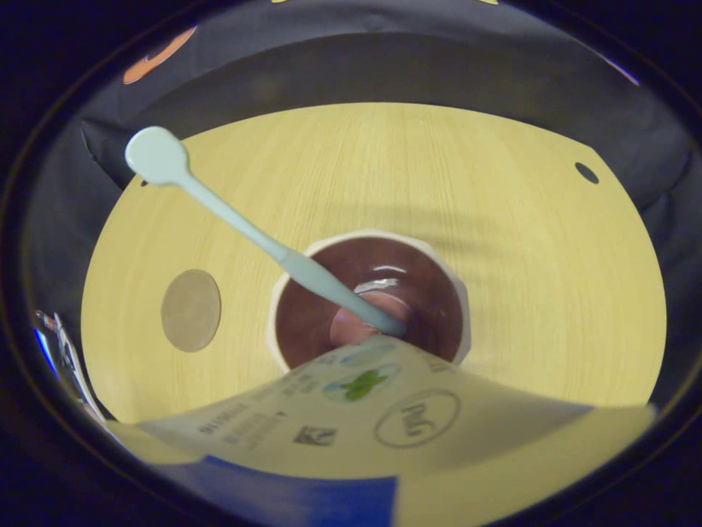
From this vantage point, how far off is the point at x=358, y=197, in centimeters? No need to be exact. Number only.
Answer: 22
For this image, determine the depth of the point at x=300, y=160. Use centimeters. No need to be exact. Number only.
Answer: 25
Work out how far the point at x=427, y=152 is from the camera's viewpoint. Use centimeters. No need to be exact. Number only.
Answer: 24
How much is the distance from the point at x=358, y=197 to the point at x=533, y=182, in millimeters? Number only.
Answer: 220
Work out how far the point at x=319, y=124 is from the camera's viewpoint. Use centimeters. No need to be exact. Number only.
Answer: 28
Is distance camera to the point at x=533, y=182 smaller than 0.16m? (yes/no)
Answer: No
